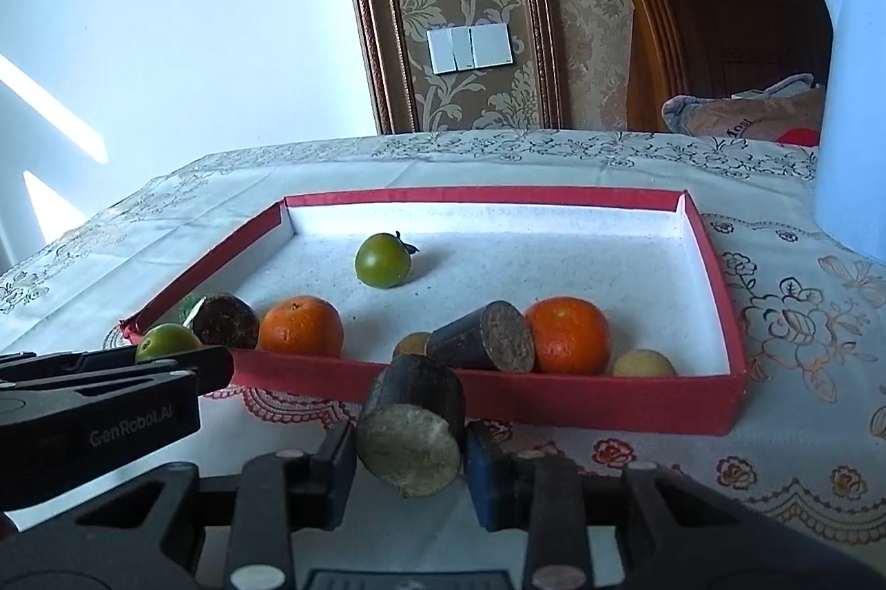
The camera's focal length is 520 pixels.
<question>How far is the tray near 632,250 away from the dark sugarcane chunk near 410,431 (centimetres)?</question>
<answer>24.5</answer>
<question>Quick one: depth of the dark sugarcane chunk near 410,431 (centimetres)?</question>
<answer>13.1</answer>
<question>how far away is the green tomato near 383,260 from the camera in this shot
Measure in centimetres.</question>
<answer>31.4</answer>
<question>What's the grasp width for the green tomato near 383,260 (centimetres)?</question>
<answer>3.4</answer>
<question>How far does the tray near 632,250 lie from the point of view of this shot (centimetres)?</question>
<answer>31.5</answer>
